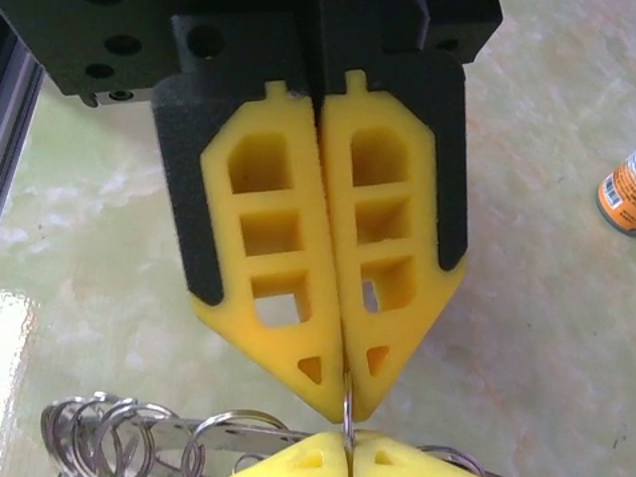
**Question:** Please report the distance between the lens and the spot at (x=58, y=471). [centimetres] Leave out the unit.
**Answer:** 21.2

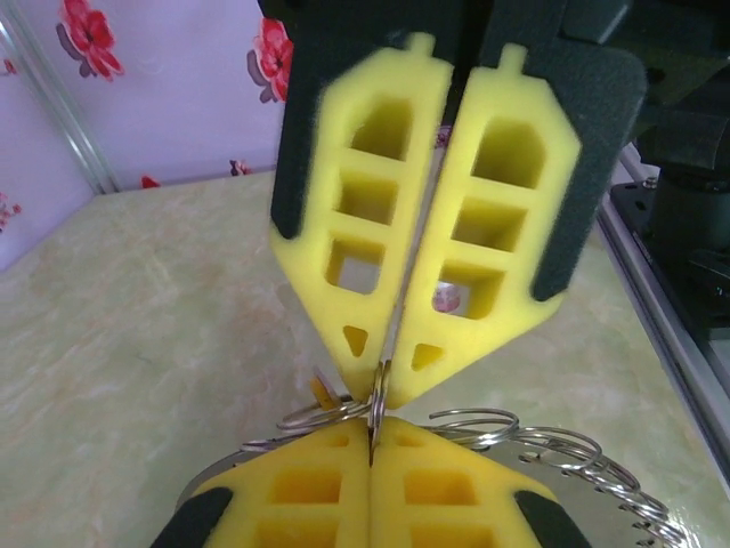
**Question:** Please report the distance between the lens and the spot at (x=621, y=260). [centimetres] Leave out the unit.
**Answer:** 37.1

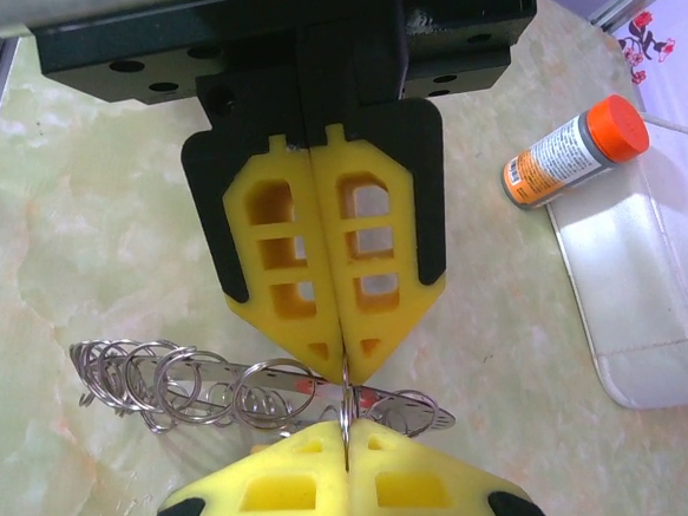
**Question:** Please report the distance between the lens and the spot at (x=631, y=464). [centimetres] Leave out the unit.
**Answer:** 39.0

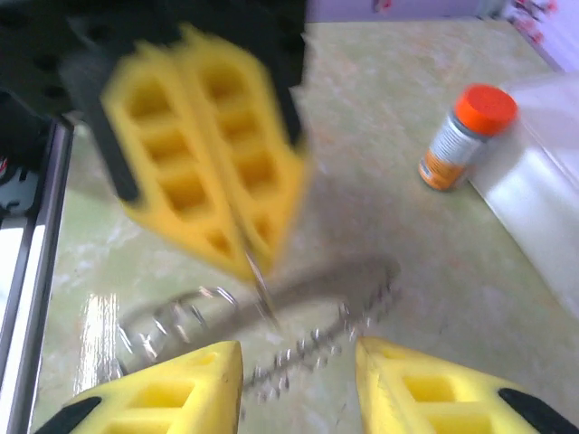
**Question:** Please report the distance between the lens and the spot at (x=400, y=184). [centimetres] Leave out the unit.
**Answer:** 40.1

